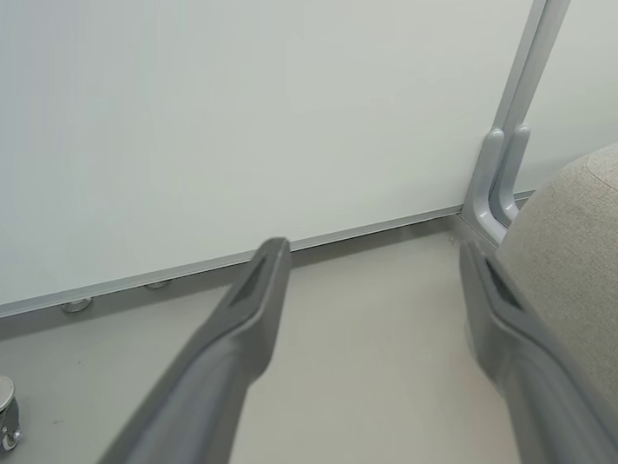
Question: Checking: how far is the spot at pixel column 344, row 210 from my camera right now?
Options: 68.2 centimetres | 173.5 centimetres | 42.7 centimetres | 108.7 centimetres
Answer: 68.2 centimetres

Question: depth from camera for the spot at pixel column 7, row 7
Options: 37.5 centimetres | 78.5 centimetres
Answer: 37.5 centimetres

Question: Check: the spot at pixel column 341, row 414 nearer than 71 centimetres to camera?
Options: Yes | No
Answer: Yes

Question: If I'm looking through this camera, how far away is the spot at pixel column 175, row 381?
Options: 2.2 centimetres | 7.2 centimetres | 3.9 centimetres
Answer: 7.2 centimetres

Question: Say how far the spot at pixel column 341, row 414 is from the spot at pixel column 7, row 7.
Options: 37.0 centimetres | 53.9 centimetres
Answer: 53.9 centimetres

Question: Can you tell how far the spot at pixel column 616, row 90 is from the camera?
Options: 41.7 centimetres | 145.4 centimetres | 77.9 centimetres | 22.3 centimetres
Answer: 77.9 centimetres

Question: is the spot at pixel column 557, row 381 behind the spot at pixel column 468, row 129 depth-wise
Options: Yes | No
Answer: No

